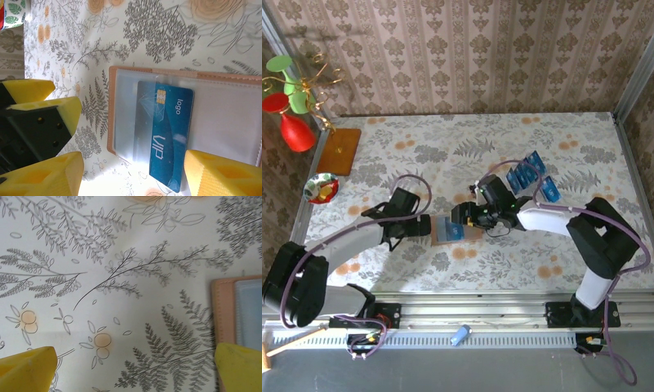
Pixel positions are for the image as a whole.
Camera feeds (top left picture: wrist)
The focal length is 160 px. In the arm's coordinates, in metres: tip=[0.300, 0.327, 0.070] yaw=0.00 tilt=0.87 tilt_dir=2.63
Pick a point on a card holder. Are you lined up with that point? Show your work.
Card holder: pixel (229, 123)
Where the gripper would land if lowered vertically: (179, 138)
Error right in the image ≈ 0.035 m
Error up in the image ≈ 0.017 m
Image right, in the arm's axes = (cos(yaw), sin(yaw)) = (cos(0.00), sin(0.00)) = (1.000, 0.000)
Image up, in the arm's axes = (-sin(yaw), cos(yaw)) = (0.000, 1.000)
Move = error right · image right + error up · image up = 0.035 · (1.000, 0.000) + 0.017 · (0.000, 1.000) = (0.035, 0.017) m
Goal = tip + move = (0.300, 0.327) + (0.035, 0.017) = (0.335, 0.344) m
Distance to move = √(0.035² + 0.017²) = 0.039 m
Lined up (within 0.02 m)? 0.039 ≥ 0.02, so no
